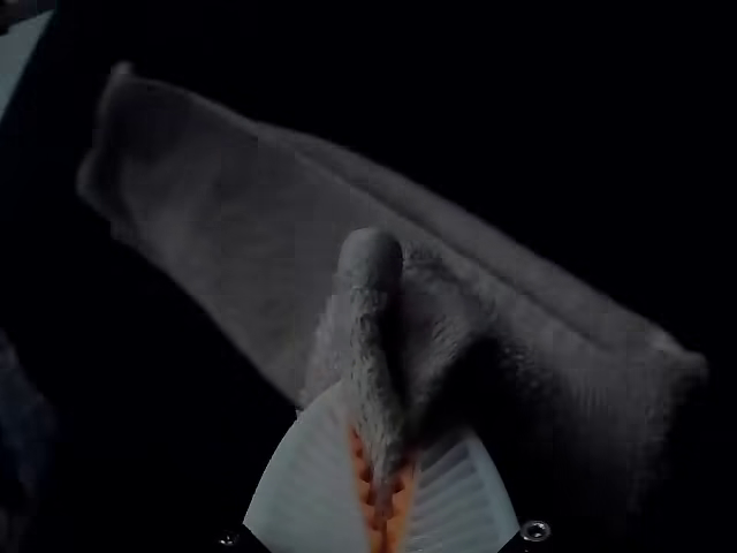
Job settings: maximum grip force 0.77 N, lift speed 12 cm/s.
1. Which is closest to the camera between the point at column 534, row 316 and the towel near column 219, row 184?
the point at column 534, row 316
2. Tell me the distance from the viewpoint to the point at column 164, row 240.
about 32.1 cm
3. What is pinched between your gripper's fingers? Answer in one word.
Cloth
4. The point at column 236, row 278 and the point at column 639, row 489: which one is nearer to the camera?
the point at column 639, row 489
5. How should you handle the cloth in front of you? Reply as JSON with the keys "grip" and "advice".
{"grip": "gentle but secure pinch", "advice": "Hold a fold of the fabric between the fingers and lift slowly so it doesn't slip or snag."}
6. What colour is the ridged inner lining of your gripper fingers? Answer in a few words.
Bright orange
7. From this vantage point, how far off is the point at column 607, row 439?
about 18.5 cm
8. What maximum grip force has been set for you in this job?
The maximum grip force is set to 0.77 N.
